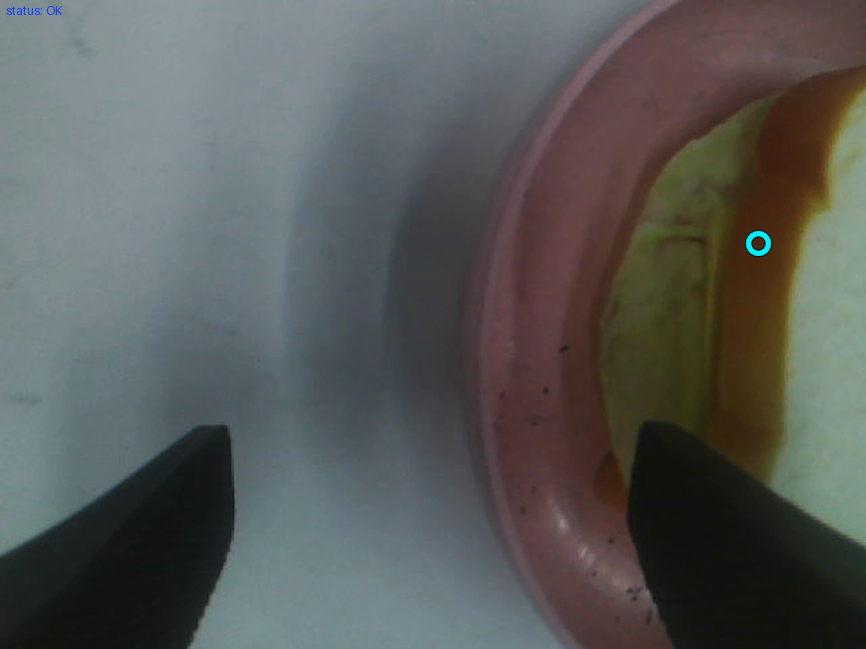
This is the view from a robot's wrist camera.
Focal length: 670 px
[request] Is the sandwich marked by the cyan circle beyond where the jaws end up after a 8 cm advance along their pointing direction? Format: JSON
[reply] {"estimate": false}
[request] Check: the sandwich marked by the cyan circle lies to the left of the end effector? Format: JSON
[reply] {"estimate": false}
